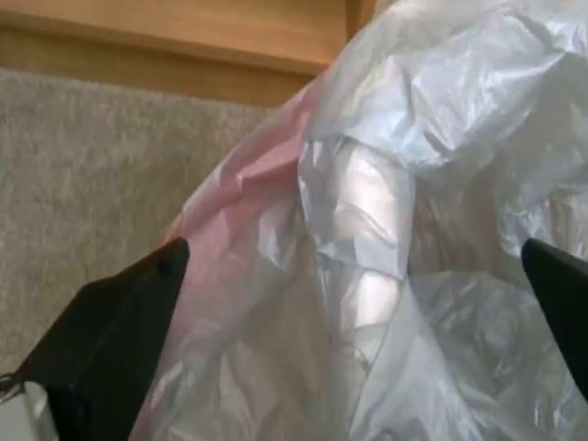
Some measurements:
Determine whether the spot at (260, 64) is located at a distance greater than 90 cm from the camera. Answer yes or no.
no
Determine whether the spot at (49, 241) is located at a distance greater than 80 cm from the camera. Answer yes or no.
no
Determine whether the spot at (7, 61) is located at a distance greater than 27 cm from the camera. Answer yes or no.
yes
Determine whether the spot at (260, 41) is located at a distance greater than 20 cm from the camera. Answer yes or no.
yes
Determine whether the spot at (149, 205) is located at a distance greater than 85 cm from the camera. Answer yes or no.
no
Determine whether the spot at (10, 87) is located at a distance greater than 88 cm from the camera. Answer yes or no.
no
